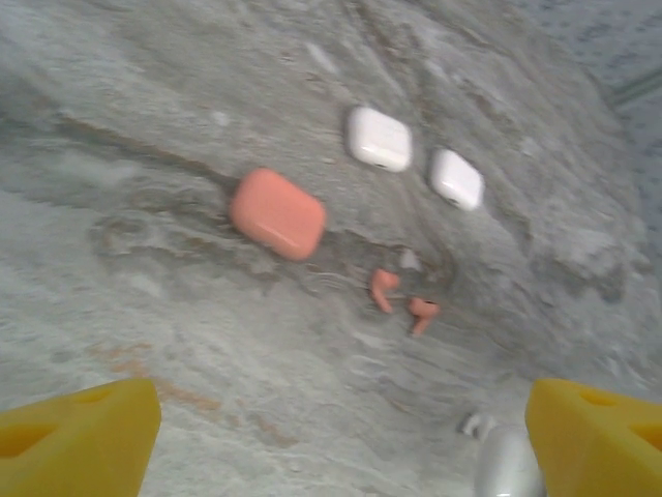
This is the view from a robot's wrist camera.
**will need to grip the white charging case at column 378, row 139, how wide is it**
42 millimeters

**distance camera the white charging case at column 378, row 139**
314 millimeters

